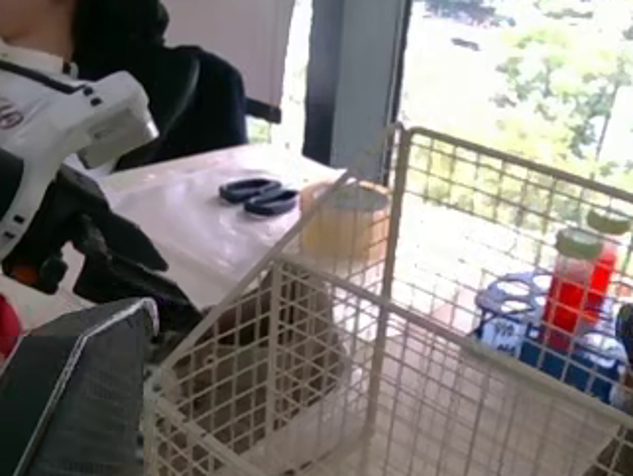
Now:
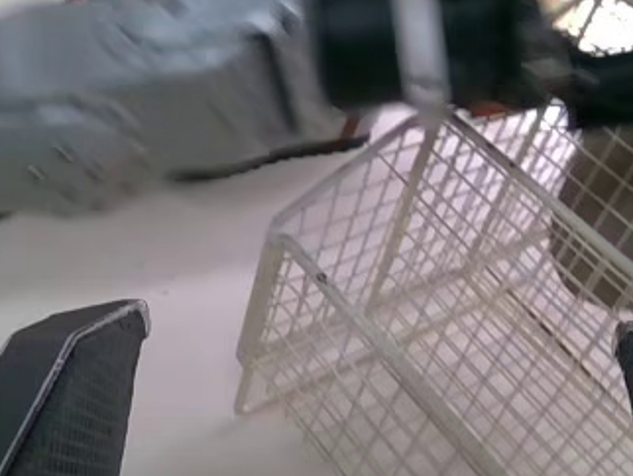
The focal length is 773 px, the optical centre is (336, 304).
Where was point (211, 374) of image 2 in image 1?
out of view
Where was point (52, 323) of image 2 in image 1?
on the gripper
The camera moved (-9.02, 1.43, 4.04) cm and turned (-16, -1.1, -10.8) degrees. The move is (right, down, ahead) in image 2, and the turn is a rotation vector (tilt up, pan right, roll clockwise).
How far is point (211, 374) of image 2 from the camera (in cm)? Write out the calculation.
In image 1: out of view, so can't triangulate
Estimated depth: about 32.9 cm
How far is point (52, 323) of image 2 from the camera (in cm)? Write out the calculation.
In image 1: it moves with the camera, so can't triangulate
Estimated depth: about 8.5 cm
